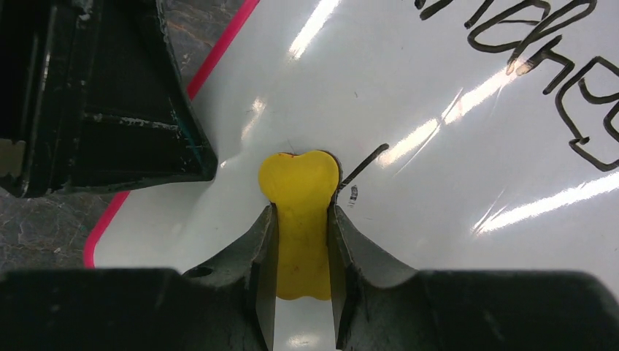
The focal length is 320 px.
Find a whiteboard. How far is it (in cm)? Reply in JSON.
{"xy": [342, 77], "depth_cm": 14.9}
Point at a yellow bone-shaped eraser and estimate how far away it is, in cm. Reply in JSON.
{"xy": [297, 178], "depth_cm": 14.1}
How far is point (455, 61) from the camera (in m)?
0.142
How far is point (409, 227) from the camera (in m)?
0.159
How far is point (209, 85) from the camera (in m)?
0.155
